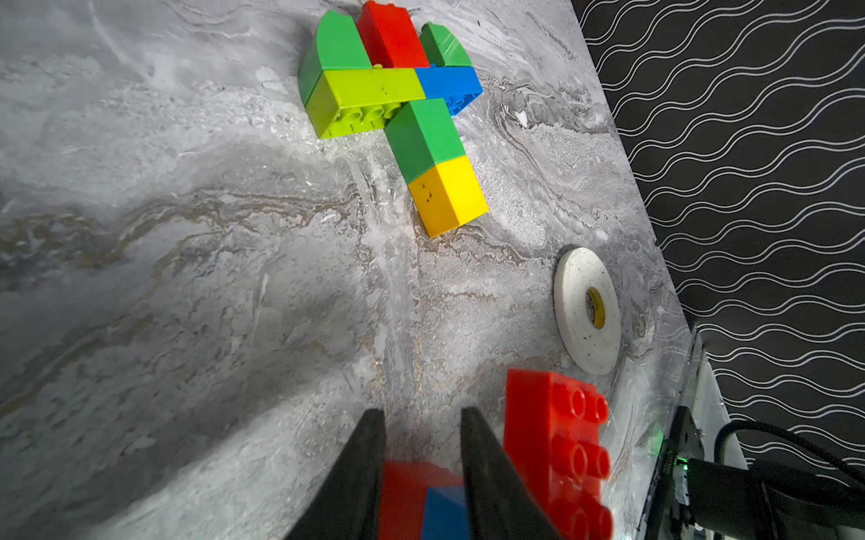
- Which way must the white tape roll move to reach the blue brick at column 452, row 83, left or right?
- Left
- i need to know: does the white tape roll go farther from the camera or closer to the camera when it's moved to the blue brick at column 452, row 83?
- Closer
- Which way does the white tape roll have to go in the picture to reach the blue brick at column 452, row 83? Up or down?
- Up
